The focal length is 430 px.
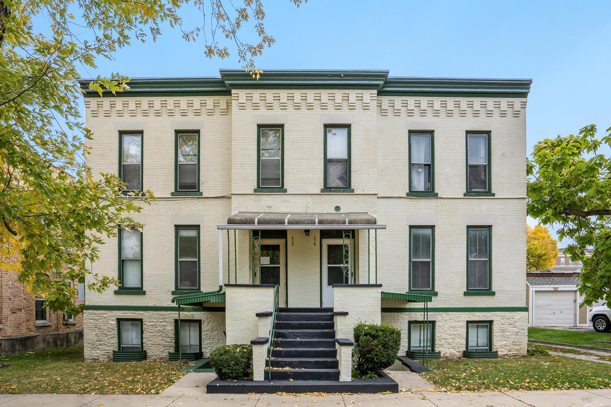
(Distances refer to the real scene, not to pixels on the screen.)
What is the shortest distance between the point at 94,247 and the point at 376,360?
6044 millimetres

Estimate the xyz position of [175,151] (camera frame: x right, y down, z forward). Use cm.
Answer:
(-394, -157, 1297)

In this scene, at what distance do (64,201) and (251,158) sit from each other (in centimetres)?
603

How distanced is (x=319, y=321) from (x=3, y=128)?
7749mm

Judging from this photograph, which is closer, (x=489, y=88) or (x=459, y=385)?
(x=459, y=385)

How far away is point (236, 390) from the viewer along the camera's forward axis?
833cm

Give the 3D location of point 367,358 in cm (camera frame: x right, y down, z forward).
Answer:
(133, 334, 918)

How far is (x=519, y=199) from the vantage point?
42.6ft

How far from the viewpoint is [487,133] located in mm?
13190

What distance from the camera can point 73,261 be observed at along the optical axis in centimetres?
700

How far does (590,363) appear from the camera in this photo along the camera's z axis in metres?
11.3

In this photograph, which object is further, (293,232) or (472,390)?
(293,232)

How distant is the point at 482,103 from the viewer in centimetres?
1307

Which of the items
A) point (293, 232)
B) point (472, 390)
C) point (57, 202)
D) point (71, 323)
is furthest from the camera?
point (71, 323)

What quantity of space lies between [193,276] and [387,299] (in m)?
5.77

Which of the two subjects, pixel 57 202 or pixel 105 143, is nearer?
pixel 57 202

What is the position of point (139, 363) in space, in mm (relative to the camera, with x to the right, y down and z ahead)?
(-4583, 4446, 11787)

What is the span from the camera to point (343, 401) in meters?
7.77

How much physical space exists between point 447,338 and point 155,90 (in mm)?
11364

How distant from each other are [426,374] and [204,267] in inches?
266

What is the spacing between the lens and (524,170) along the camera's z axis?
42.9 feet

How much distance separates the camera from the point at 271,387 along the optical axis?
8.37 m

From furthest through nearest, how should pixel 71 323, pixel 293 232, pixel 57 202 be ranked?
pixel 71 323, pixel 293 232, pixel 57 202
